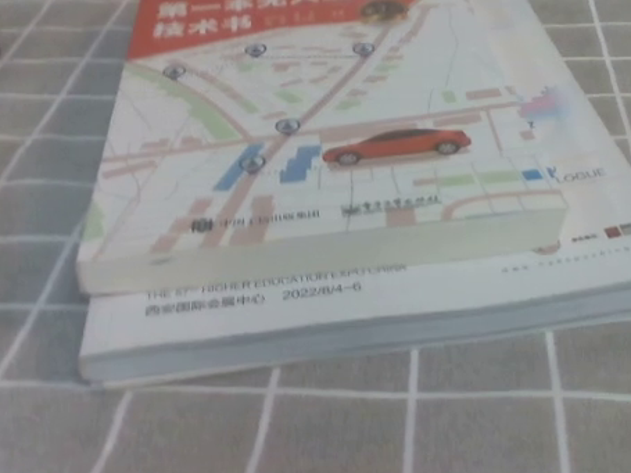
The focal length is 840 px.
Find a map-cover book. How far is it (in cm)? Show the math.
Pixel: (336, 117)
Endpoints: (107, 139), (562, 97)
Apparent size = √((562 − 107)² + (139 − 97)²) = 457 px
Actual size ≈ 20.1 cm
Distance from the camera = focal length × actual size / apparent size = 840 × 20.1 / 457 = 36.9 cm
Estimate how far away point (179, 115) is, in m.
0.359
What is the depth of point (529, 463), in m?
0.260
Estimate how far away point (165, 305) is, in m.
0.293
